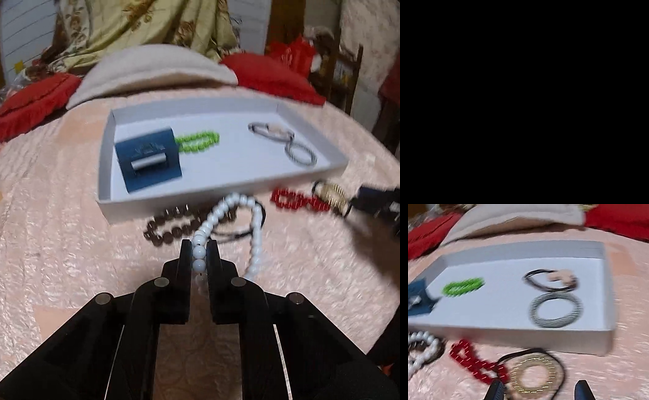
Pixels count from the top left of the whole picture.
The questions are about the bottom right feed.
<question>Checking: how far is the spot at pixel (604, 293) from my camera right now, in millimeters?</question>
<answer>221 millimeters.</answer>
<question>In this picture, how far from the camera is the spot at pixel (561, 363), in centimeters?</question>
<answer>16.1 centimeters.</answer>
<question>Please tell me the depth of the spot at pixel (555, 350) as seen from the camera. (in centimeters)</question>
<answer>17.2 centimeters.</answer>
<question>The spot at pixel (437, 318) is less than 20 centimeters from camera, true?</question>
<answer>No.</answer>
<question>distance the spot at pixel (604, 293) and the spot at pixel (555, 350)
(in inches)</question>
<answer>4.0 inches.</answer>
